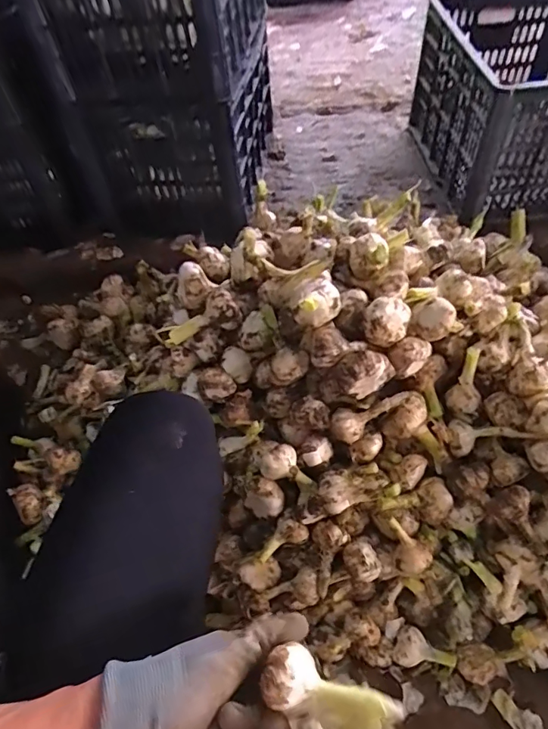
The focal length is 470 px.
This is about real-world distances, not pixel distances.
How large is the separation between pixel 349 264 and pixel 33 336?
0.718 m

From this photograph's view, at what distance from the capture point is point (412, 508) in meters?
0.543

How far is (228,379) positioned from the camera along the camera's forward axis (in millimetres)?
611

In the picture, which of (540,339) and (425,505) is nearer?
(425,505)

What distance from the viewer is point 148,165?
97.2 cm

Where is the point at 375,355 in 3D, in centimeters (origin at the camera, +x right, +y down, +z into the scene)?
(11.6, 0.0, 54.1)

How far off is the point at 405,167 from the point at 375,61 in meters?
0.713

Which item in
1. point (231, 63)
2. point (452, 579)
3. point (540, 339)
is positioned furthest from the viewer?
point (231, 63)

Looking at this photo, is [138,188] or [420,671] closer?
[420,671]

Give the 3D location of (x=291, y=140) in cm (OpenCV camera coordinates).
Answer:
(4.8, -52.7, 132.1)

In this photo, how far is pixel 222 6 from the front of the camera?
86.8 centimetres

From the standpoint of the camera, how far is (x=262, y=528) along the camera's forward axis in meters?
0.580

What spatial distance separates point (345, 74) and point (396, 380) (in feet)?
4.706

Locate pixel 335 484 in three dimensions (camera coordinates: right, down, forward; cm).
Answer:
(7.3, 14.7, 52.4)

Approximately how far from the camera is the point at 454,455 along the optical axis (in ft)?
1.841

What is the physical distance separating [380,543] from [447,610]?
5.01 inches

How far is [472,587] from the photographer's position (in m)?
0.544

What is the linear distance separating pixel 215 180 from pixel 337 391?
1.848 ft

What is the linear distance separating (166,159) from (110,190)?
0.162 meters

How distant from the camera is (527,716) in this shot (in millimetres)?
482

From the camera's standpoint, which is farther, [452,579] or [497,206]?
[497,206]

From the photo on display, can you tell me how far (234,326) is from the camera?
2.079ft

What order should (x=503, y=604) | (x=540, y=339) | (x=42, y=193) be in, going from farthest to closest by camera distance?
1. (x=42, y=193)
2. (x=540, y=339)
3. (x=503, y=604)
